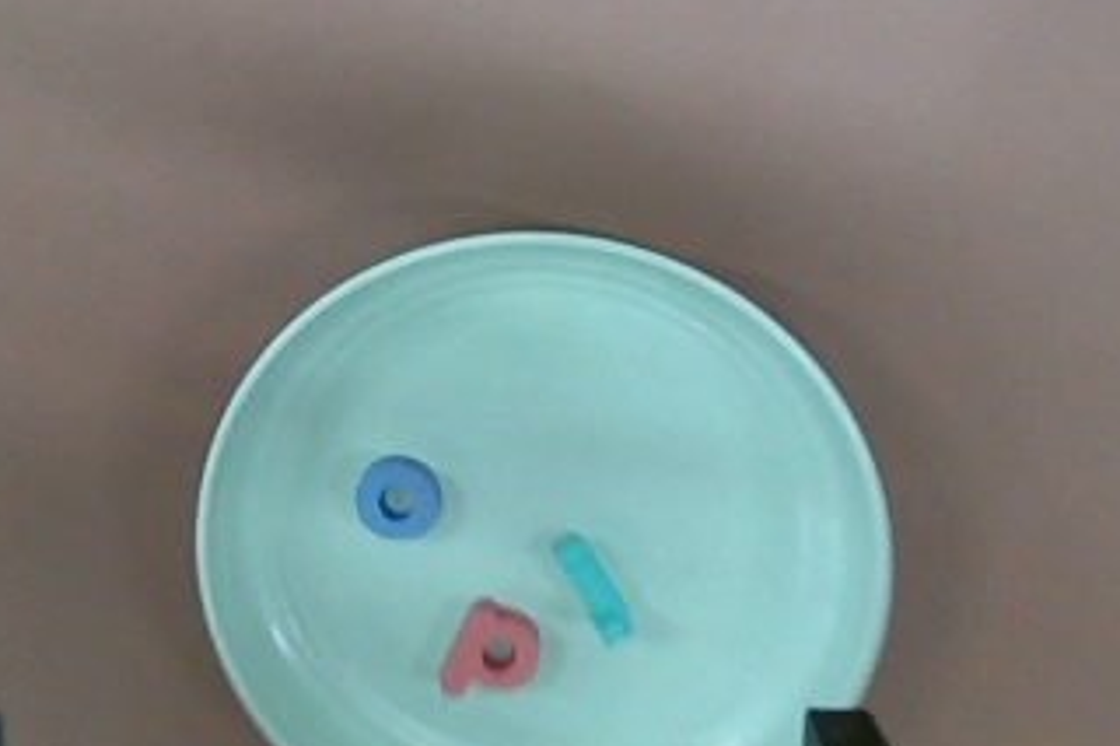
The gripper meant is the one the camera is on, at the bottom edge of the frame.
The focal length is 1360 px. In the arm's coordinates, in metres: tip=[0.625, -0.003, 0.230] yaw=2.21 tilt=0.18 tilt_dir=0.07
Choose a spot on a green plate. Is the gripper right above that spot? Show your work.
Green plate: at (579, 383)
Spot straight below the gripper: (536, 253)
Gap right in the image ≈ 0.013 m
Gap up in the image ≈ -0.042 m
Image right, in the arm's axes = (cos(yaw), sin(yaw)) = (cos(2.21), sin(2.21)) = (-0.597, 0.803)
Image up, in the arm's axes = (-sin(yaw), cos(yaw)) = (-0.803, -0.597)
Move = gap right × image right + gap up × image up = 0.013 × (-0.597, 0.803) + (-0.042) × (-0.803, -0.597) = (0.026, 0.036) m
Goal = tip + move = (0.625, -0.003) + (0.026, 0.036) = (0.651, 0.033) m
Length of the move = √(0.026² + 0.036²) = 0.044 m
Lined up (within 0.02 m)? 0.044 ≥ 0.02, so no
